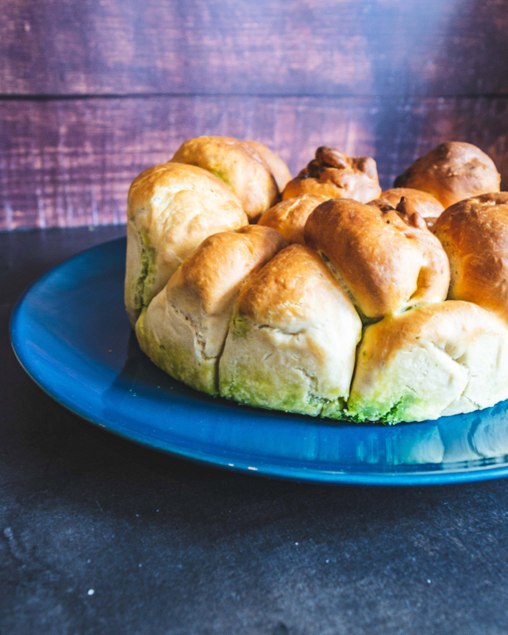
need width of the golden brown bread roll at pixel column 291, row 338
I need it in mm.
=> ~51 mm
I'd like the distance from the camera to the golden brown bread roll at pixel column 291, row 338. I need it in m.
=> ~0.323 m
